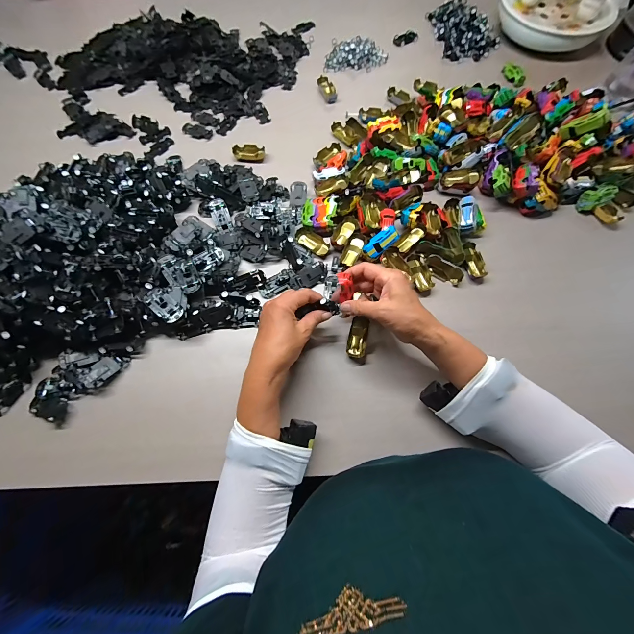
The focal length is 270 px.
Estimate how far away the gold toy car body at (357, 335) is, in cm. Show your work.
Opposite edges: (361, 316), (354, 359)
Physical size ~ 6.8 cm
Size in the image = sqrt((361 - 354)**2 + (359 - 316)**2) = 44 px
Depth = focal length * physical size / size in the image = 270 * 6.8 / 44 = 41.7 cm
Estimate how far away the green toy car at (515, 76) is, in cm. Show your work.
Opposite edges: (501, 73), (524, 73)
Physical size ~ 5.4 cm
Size in the image = 524 - 501 = 23 px
Depth = focal length * physical size / size in the image = 270 * 5.4 / 23 = 63.4 cm
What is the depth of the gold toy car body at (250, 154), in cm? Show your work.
Opposite edges: (232, 152), (265, 154)
Physical size ~ 6.8 cm
Size in the image = sqrt((265 - 232)**2 + (154 - 152)**2) = 33 px
Depth = focal length * physical size / size in the image = 270 * 6.8 / 33 = 55.6 cm
